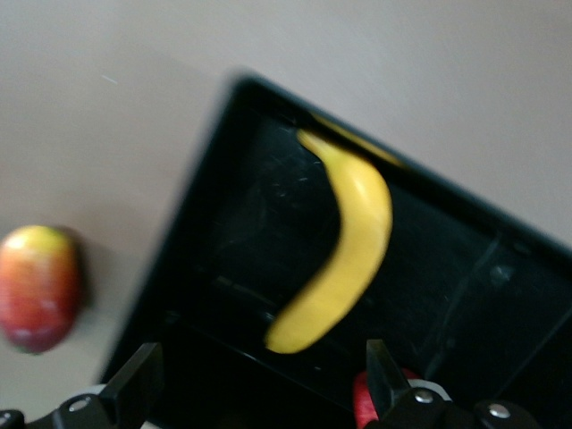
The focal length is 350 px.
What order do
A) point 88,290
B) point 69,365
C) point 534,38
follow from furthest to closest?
point 69,365 > point 88,290 > point 534,38

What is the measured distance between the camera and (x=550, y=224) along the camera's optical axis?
0.907ft

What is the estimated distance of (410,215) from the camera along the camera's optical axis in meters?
0.286

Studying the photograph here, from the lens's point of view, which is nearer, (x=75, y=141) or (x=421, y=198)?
(x=421, y=198)

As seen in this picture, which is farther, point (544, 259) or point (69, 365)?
point (69, 365)

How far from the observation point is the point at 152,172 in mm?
304

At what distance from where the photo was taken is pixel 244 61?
0.272m

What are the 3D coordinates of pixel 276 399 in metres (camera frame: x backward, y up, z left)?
(-0.309, -0.163, 0.011)

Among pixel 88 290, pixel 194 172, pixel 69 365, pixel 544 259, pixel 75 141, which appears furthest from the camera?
pixel 69 365

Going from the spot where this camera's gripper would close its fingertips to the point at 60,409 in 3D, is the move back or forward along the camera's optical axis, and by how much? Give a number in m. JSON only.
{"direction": "back", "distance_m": 0.062}

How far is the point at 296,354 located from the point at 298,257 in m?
0.098

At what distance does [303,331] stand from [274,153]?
0.490 ft

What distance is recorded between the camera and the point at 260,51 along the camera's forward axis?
10.60 inches

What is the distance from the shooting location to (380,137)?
275 millimetres

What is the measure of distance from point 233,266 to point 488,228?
0.714ft

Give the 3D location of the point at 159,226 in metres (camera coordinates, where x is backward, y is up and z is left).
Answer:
(-0.315, -0.007, 0.118)

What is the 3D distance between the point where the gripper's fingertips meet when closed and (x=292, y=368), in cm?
19.0

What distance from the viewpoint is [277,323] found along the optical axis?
299 mm

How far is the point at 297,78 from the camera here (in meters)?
0.271

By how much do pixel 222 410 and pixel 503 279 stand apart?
256mm

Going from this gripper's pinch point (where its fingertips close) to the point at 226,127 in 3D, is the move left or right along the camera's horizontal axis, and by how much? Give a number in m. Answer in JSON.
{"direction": "left", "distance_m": 0.027}

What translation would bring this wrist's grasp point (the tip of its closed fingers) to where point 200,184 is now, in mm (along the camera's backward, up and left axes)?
(-52, 83, 45)

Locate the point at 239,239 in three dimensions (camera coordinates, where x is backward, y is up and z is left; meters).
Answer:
(-0.307, -0.018, 0.043)

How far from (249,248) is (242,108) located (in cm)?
12.9

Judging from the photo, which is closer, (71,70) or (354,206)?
(354,206)

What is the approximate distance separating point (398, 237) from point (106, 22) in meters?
0.296

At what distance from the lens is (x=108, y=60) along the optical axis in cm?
28.4
